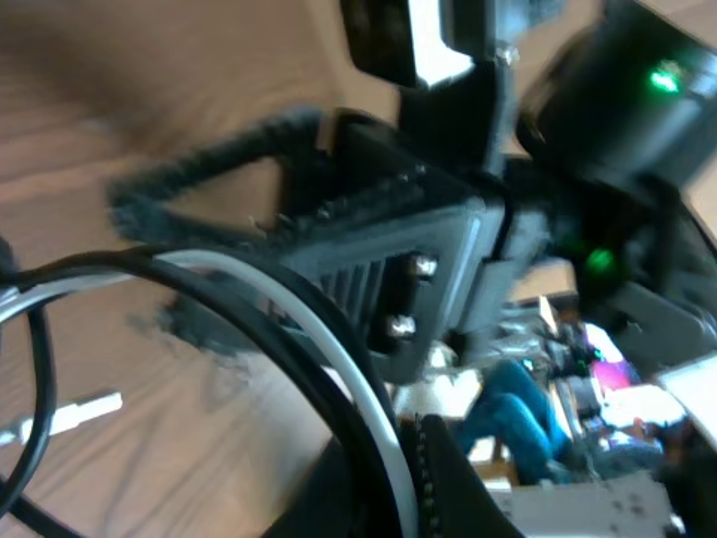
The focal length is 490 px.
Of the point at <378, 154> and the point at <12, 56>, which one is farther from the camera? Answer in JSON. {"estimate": "point at <12, 56>"}
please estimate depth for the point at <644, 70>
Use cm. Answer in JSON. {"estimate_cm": 16.4}
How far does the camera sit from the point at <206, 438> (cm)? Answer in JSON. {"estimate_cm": 44.6}
